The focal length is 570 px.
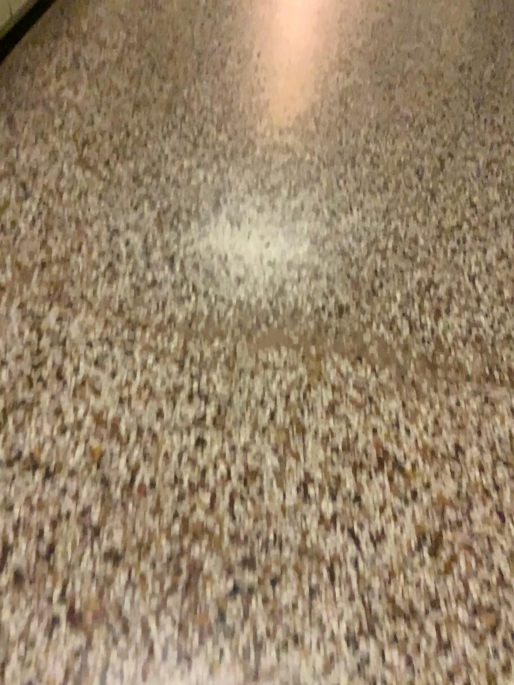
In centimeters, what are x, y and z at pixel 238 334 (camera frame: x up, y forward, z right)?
(0, 156, -5)

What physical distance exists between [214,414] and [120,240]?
26.1 inches

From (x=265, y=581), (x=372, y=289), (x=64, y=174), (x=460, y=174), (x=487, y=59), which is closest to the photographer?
(x=265, y=581)

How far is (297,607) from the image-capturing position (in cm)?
112

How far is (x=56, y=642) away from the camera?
1.02m

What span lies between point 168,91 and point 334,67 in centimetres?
90

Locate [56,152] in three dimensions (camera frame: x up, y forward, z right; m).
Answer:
(0.63, 1.97, -0.69)

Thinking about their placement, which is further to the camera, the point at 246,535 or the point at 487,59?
the point at 487,59

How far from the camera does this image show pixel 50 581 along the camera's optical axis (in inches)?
42.8

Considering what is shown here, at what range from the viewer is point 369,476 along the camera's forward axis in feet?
4.40

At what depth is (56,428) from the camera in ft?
4.24

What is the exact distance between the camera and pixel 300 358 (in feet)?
5.05

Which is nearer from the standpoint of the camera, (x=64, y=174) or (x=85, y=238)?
(x=85, y=238)

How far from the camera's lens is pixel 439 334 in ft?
5.53

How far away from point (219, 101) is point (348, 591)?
1.95 m

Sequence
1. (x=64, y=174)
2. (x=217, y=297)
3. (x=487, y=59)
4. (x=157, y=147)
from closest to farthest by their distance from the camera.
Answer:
(x=217, y=297)
(x=64, y=174)
(x=157, y=147)
(x=487, y=59)

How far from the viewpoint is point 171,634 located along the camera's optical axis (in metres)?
1.06

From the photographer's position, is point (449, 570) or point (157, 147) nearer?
point (449, 570)

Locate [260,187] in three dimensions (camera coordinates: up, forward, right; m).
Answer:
(0.52, 2.02, 0.01)

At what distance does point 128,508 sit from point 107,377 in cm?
34

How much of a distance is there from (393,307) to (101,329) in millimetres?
856

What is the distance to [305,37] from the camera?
117 inches

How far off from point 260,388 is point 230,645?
592mm
